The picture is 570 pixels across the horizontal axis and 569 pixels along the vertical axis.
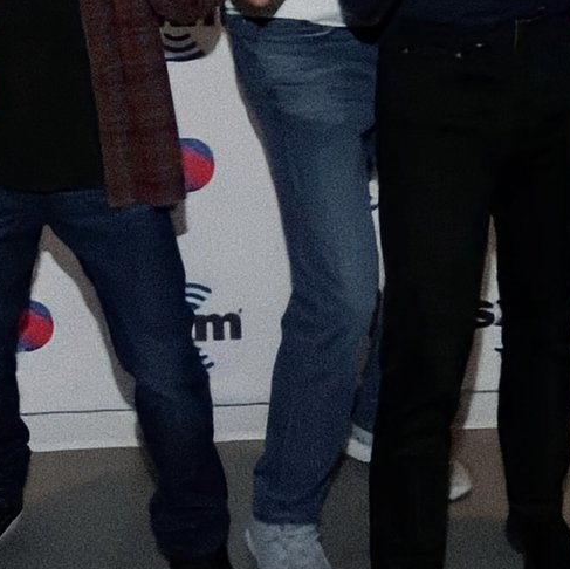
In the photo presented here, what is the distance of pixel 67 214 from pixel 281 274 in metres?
0.93

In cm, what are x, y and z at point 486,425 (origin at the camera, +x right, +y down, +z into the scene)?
(46, 32, 360)

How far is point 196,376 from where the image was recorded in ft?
8.71

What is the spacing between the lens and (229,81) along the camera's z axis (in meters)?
3.32

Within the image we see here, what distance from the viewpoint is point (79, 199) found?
2566 mm

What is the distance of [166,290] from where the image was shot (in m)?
2.60

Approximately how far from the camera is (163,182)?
2.53 m

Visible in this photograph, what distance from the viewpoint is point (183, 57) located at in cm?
331

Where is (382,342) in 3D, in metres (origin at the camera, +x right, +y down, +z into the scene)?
(0.15, 0.09, 2.44)

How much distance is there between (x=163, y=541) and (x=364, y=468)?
2.35ft

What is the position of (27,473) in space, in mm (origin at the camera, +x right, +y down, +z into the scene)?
(-518, 378, 3180)

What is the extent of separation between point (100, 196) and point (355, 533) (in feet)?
3.11

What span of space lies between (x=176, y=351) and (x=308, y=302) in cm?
26

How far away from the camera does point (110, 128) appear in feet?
8.24

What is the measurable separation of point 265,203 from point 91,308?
0.45 meters

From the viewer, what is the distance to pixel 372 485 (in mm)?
2484

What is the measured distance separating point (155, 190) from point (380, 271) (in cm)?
97

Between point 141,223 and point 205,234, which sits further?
point 205,234

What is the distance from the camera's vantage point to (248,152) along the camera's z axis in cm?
336

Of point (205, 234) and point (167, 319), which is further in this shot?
point (205, 234)
